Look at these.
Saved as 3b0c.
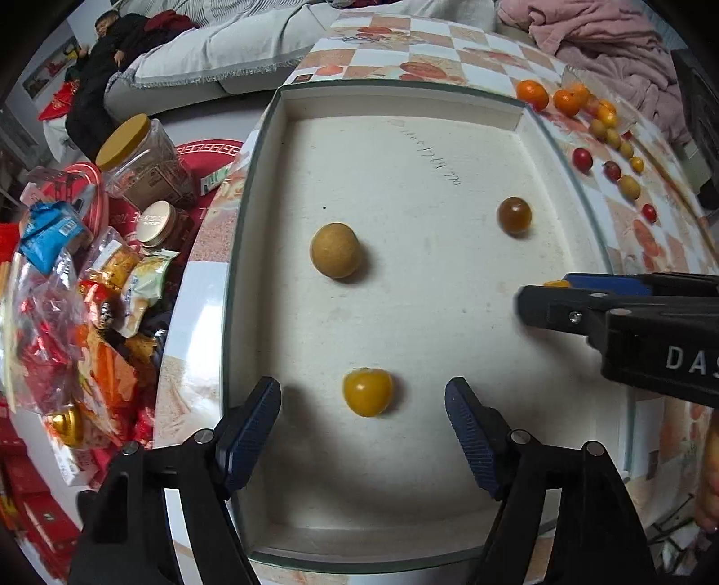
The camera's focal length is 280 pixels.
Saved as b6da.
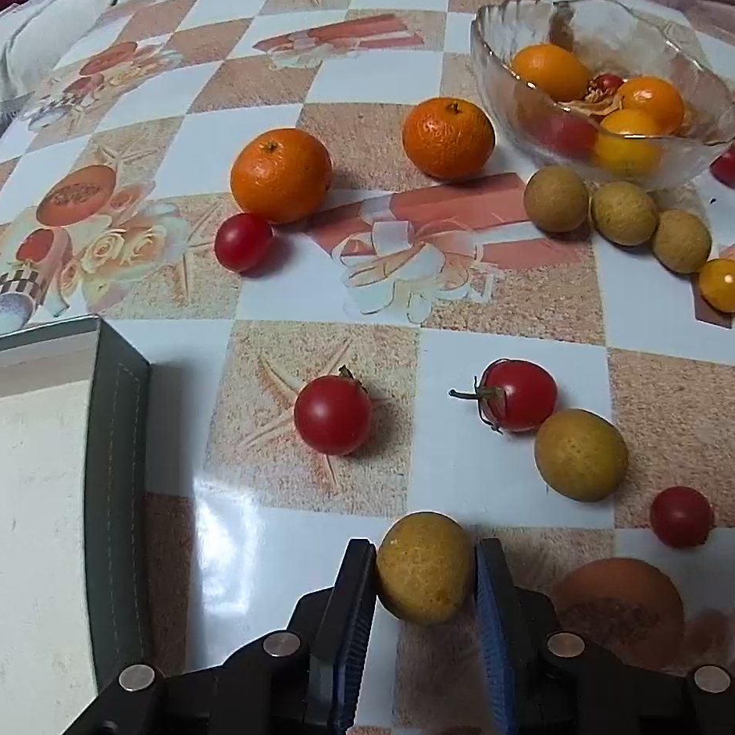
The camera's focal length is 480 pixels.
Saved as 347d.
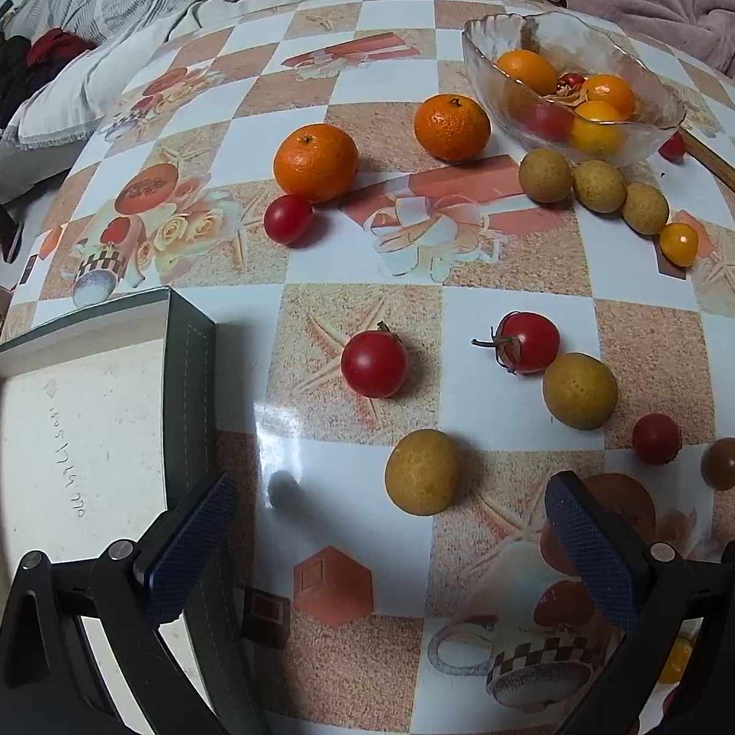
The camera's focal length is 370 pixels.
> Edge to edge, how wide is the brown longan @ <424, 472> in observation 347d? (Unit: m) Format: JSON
{"estimate_m": 0.024}
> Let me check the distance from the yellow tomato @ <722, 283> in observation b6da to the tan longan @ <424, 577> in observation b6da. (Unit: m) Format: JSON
{"estimate_m": 0.155}
